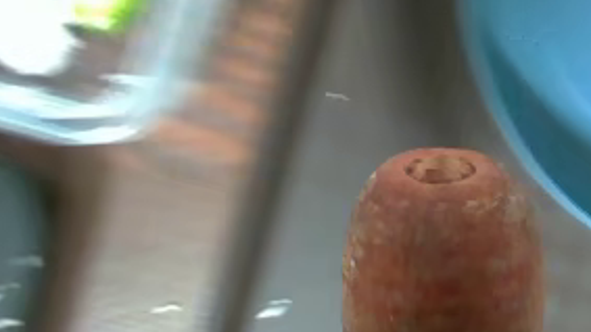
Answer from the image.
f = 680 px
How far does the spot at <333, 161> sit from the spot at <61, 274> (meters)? Approximately 0.106 m.
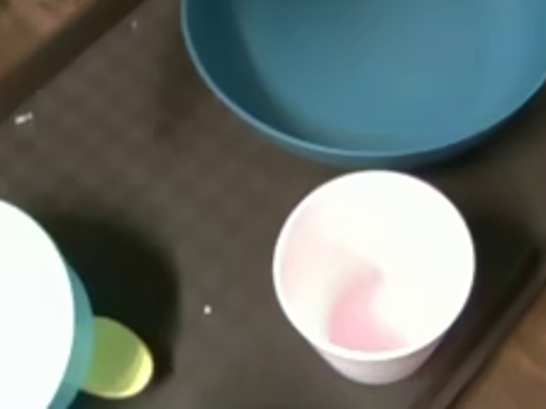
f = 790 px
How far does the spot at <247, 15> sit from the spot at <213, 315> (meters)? Approximately 0.176 m.
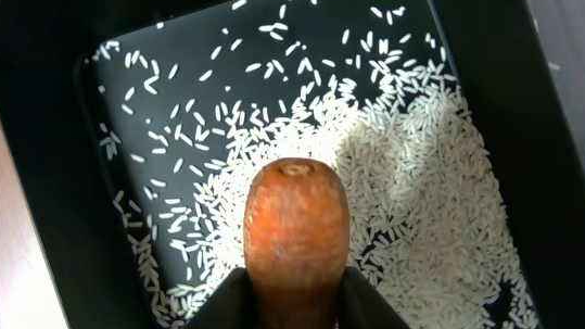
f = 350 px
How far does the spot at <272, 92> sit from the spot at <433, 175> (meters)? Approximately 0.083 m.
